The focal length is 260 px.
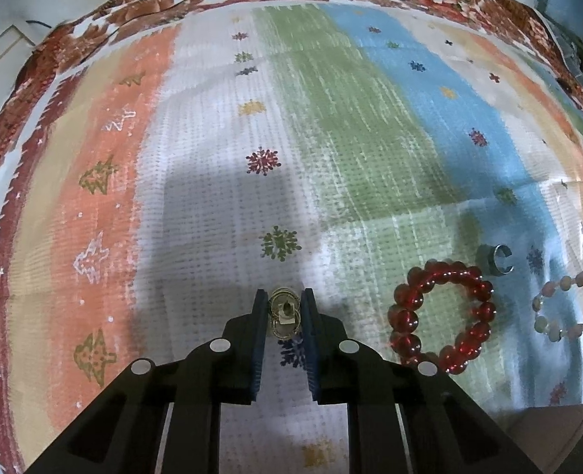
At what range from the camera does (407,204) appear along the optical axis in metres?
0.15

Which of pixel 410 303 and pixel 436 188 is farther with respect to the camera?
pixel 436 188

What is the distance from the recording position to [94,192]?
0.513ft

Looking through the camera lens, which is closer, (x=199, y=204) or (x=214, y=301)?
(x=214, y=301)

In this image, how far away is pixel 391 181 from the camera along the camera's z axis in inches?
6.21

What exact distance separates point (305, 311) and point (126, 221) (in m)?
0.13

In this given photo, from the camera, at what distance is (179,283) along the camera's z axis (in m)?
0.13

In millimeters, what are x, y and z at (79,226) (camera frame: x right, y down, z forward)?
(-160, -7, 146)

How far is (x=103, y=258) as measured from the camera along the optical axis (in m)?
0.14

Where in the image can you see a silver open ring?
[496,259]

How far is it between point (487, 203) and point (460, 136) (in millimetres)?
65

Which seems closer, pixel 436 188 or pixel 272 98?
pixel 436 188

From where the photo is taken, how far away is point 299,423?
0.10 meters

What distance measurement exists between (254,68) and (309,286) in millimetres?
210

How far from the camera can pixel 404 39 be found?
0.834 ft

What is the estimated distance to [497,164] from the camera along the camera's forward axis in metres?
0.17

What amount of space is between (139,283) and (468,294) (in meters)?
0.20

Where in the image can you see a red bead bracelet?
[442,319]

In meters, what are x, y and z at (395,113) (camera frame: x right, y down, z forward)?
(0.087, -0.102, 0.183)
